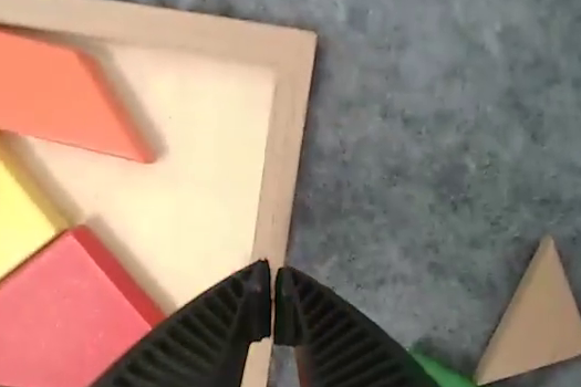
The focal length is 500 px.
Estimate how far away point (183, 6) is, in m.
0.142
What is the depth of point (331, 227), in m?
0.151
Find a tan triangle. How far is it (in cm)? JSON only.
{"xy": [538, 320], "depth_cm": 14.6}
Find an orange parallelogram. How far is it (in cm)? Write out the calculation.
Position in the image: (40, 87)
Endpoints: (39, 137), (60, 44)
Size in pixels = sqrt((60 - 39)^2 + (137 - 44)^2) = 95 px
Actual size: about 2.5 cm
Distance = focal length * actual size / size in pixels = 500 * 2.5 / 95 = 13.2 cm
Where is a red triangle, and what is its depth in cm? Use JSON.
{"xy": [51, 324], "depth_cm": 14.4}
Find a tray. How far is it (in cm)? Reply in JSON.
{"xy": [294, 132], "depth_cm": 13.8}
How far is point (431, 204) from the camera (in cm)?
14.9
